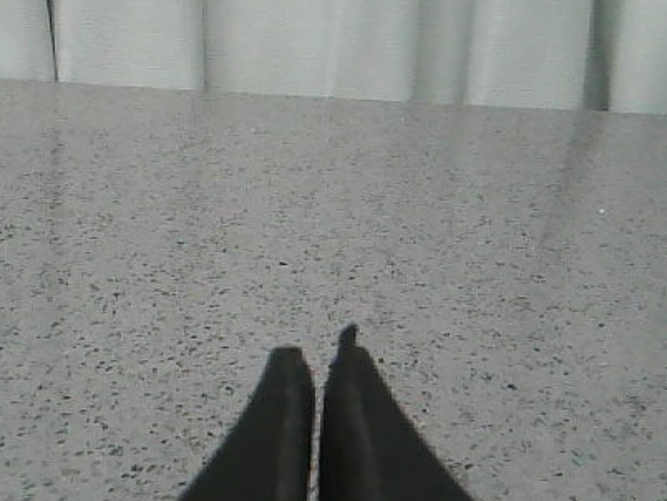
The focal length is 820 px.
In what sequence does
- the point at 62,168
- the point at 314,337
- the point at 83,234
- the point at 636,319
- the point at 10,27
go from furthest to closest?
the point at 10,27 > the point at 62,168 > the point at 83,234 > the point at 636,319 > the point at 314,337

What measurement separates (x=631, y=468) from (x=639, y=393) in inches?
1.69

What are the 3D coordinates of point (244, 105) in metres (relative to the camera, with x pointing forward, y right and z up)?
(0.568, -0.063, 0.102)

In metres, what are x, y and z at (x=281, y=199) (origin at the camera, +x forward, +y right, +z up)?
(0.424, -0.027, 0.026)

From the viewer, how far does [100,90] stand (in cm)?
57.3

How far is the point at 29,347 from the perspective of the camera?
29.1cm

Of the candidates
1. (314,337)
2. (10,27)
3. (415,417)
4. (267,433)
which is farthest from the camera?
(10,27)

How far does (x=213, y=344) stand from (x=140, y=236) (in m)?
0.096

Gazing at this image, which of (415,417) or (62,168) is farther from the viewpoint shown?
(62,168)

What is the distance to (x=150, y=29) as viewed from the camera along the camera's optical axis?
0.571 metres

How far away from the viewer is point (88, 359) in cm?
28.7

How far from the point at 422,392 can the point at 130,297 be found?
12.1 centimetres

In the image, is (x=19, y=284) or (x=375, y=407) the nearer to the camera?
(x=375, y=407)

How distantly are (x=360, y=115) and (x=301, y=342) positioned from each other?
291 mm

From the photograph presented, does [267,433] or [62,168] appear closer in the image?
[267,433]

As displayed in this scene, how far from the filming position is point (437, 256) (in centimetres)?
38.0

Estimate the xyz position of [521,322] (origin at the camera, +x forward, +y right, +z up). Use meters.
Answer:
(0.333, 0.075, -0.028)

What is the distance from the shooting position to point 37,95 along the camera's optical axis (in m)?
0.556

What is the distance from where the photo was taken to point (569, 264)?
0.385 m

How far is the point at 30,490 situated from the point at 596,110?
1.798 feet

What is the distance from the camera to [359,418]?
93 mm

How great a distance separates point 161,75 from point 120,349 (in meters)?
0.340

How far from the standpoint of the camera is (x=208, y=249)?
36.8 centimetres
